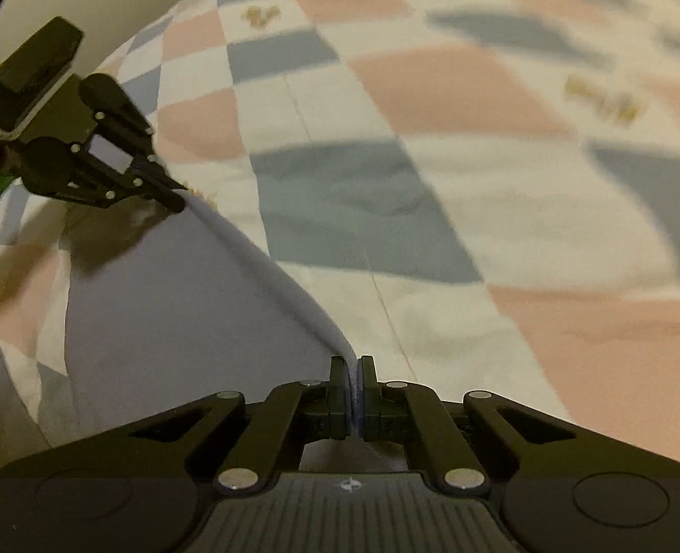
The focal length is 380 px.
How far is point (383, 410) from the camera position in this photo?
0.316 ft

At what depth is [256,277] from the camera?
9.15 inches

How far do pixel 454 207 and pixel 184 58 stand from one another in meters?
0.482

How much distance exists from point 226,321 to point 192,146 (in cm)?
22.2

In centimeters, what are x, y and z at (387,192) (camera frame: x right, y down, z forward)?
(3.1, -5.6, 25.1)

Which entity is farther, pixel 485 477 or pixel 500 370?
pixel 500 370

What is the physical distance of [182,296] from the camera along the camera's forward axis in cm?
24.0

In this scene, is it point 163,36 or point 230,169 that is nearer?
point 230,169

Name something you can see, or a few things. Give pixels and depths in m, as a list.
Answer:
- big soft bed cover [458, 164]: 0.245 m

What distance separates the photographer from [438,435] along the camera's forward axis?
0.071m

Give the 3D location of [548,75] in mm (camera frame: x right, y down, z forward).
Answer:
(178, -175, 261)

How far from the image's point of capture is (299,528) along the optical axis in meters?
0.046

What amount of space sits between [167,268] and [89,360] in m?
0.091

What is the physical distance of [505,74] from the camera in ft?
0.886

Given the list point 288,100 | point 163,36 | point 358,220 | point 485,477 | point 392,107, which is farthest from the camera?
point 163,36

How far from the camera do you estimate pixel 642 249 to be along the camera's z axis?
177 millimetres

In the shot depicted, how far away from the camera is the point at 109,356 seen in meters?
0.227

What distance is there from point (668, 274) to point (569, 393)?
0.105 metres
